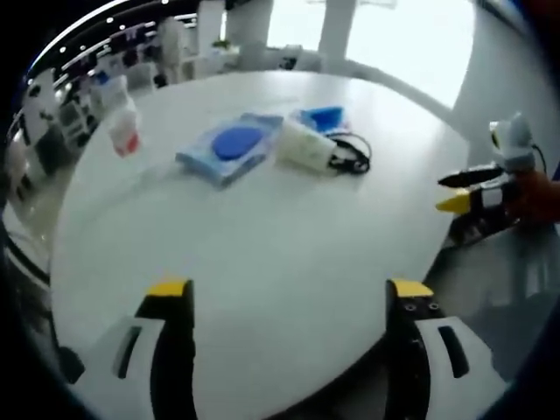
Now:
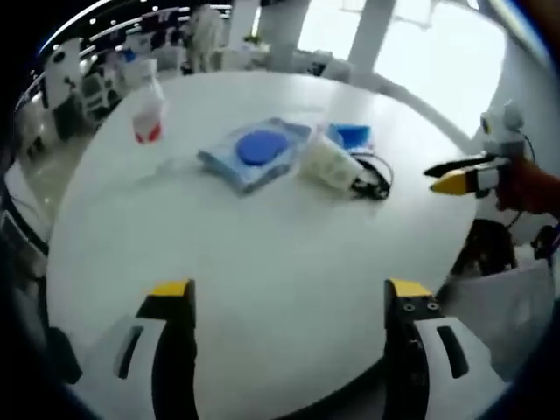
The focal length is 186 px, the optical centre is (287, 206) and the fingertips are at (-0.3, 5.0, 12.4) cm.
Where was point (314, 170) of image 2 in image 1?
[289, 154]
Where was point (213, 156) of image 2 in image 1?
[190, 156]
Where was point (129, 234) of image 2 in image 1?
[122, 243]
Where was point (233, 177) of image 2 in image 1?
[212, 173]
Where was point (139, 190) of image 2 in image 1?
[127, 201]
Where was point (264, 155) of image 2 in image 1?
[240, 148]
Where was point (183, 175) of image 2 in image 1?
[165, 180]
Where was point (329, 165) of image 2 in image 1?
[303, 148]
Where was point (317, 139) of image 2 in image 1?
[289, 126]
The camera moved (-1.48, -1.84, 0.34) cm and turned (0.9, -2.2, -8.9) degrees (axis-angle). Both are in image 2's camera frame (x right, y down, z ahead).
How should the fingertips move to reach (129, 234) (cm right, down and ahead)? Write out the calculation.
Match in image 1: (122, 243)
Lens distortion: too large to triangulate
Depth ≈ 16.8 cm
Right of the camera ≈ -19.7 cm
Down from the camera ≈ 3.5 cm
Offset = (right, down, depth) - fingertips = (-19.7, 3.5, 16.8) - (-0.3, 5.0, 12.4) = (-19.4, -1.5, 4.4) cm
Between the fingers? no
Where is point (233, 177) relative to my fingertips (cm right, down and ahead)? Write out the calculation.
Match in image 1: (212, 173)
Lens distortion: too large to triangulate
Depth ≈ 24.9 cm
Right of the camera ≈ -7.5 cm
Down from the camera ≈ -4.0 cm
Offset = (right, down, depth) - fingertips = (-7.5, -4.0, 24.9) - (-0.3, 5.0, 12.4) = (-7.2, -9.0, 12.5) cm
Between the fingers? no
